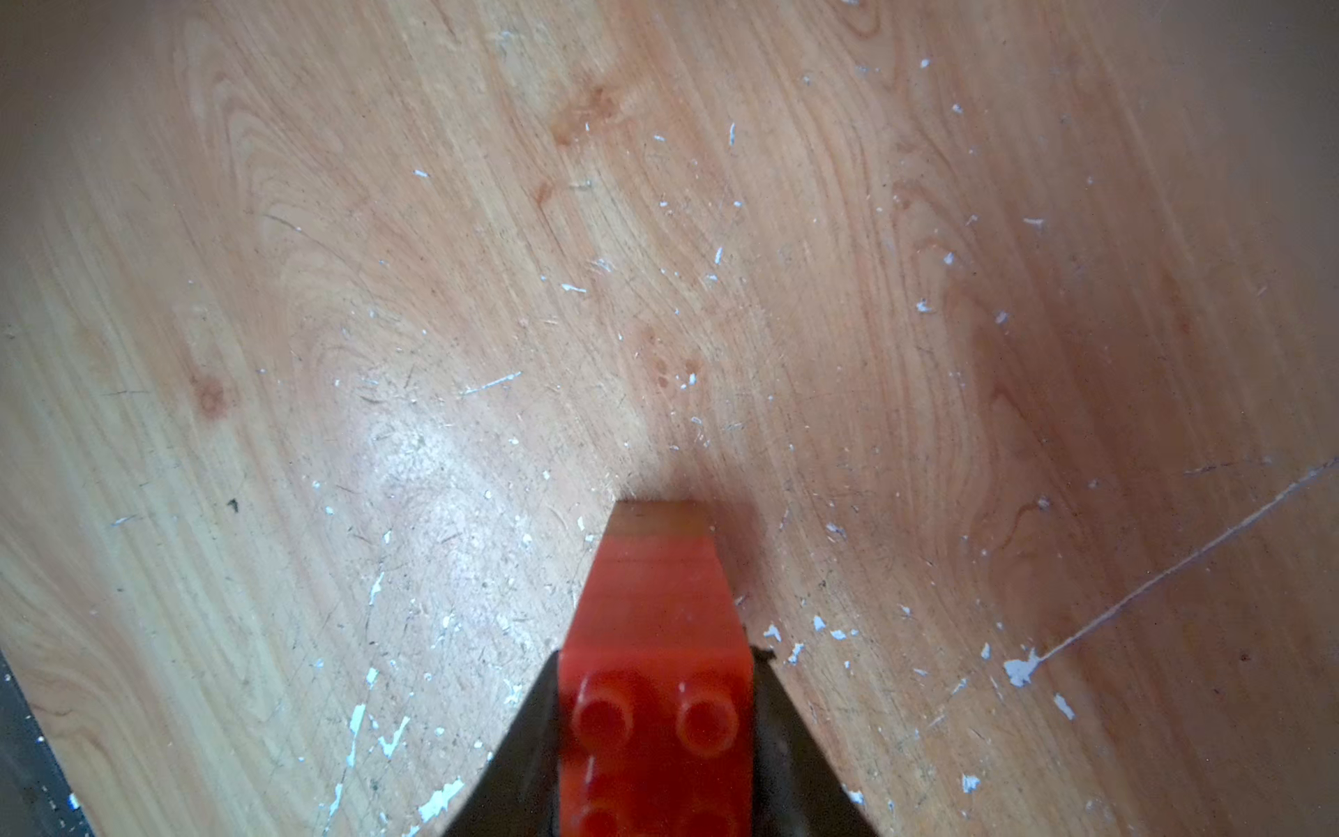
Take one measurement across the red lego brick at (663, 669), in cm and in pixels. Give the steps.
Physical span ≈ 2.8 cm
Edge pixels: (558, 669), (752, 669)
Span in pixels = 752 - 558 = 194 px
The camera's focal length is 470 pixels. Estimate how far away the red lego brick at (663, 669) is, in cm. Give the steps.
Depth = focal length * physical span / span in pixels = 470 * 2.8 / 194 = 6.8 cm
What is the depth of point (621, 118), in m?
0.170
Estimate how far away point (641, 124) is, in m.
0.170
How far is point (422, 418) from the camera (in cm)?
17.7
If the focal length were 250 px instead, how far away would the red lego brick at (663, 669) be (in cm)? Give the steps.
Depth = focal length * physical span / span in pixels = 250 * 2.8 / 194 = 3.6 cm
